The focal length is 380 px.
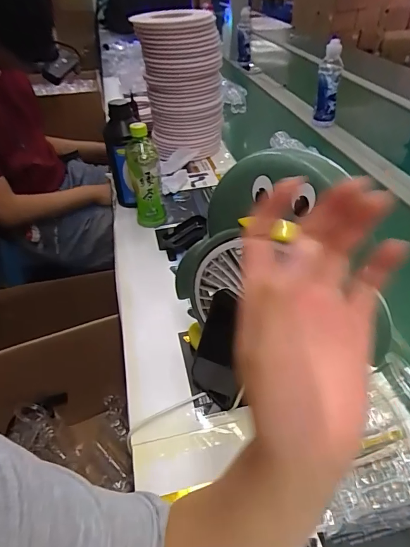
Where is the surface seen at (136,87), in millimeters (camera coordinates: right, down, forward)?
(-279, -763, 1551)

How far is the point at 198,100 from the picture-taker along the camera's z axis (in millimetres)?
963

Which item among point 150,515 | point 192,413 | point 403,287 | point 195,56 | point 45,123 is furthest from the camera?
point 45,123

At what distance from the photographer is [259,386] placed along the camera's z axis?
0.550ft

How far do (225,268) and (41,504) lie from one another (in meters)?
0.274

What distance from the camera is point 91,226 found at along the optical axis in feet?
3.643

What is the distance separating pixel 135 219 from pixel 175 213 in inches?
3.60

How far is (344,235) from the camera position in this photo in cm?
19.9

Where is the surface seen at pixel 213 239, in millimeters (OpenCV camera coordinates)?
(10, -38, 426)

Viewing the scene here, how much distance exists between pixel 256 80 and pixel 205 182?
0.831 meters

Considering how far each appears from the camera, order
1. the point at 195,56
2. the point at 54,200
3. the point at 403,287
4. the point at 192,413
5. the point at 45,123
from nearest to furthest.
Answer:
1. the point at 192,413
2. the point at 403,287
3. the point at 195,56
4. the point at 54,200
5. the point at 45,123

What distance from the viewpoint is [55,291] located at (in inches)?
49.48

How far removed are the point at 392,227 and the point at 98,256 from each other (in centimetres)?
84.2

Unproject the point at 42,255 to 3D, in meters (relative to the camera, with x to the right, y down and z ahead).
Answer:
(-0.504, -0.056, 1.169)

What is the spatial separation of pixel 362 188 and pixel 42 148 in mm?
1150

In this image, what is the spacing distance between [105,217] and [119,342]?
44.9cm

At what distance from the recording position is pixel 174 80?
93.4 centimetres

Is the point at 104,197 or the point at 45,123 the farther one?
the point at 45,123

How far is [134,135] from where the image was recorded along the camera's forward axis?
70.3 centimetres

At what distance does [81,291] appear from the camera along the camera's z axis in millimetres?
1261

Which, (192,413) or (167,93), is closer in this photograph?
(192,413)

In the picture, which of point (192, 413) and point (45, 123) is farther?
point (45, 123)

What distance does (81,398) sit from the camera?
849mm
